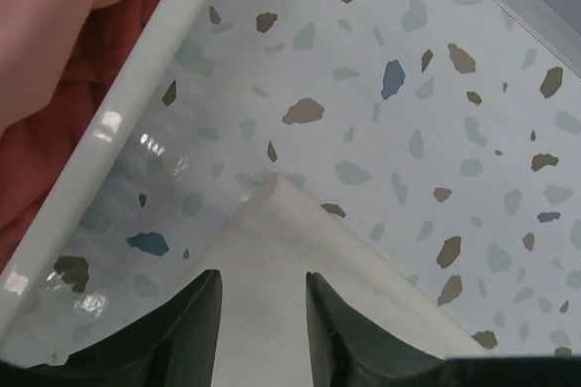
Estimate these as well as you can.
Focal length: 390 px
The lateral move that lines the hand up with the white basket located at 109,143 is 4.0 centimeters left.
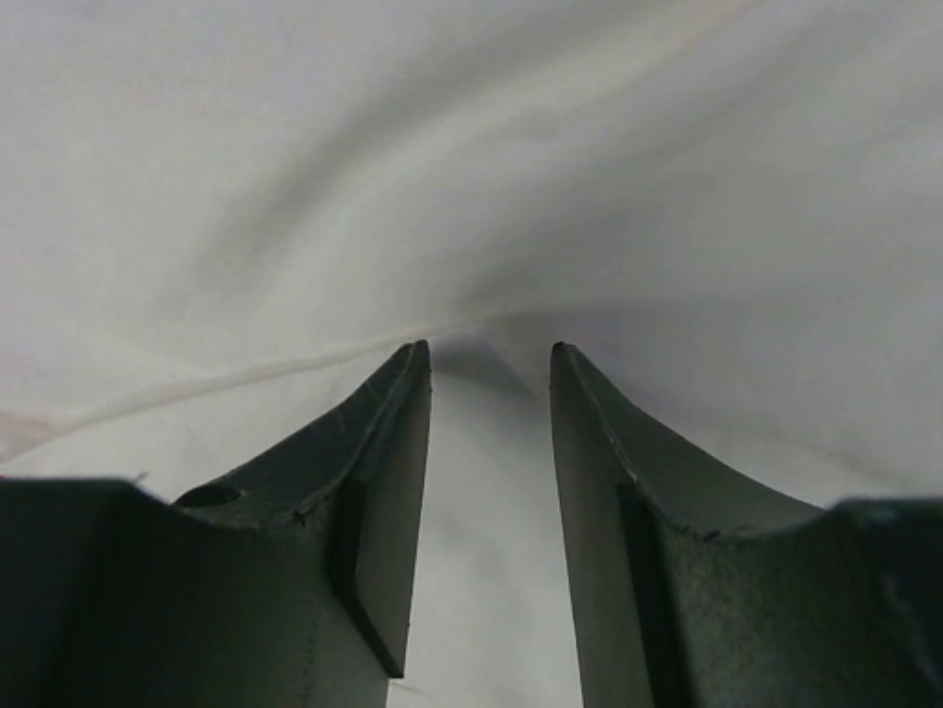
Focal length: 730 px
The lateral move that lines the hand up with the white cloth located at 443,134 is 0.9 centimeters left.
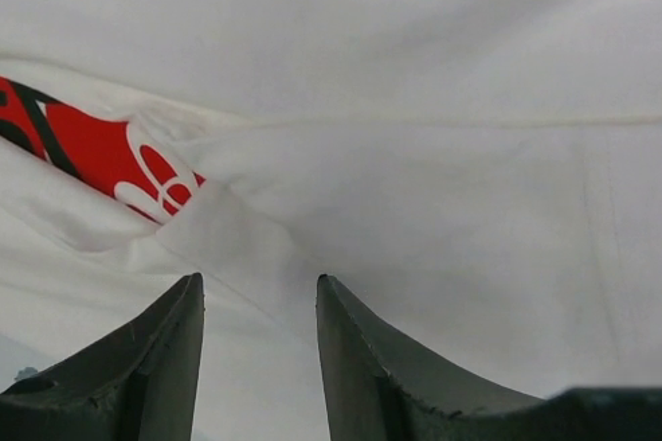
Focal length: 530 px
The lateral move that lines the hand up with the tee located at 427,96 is 5.2 centimeters right.
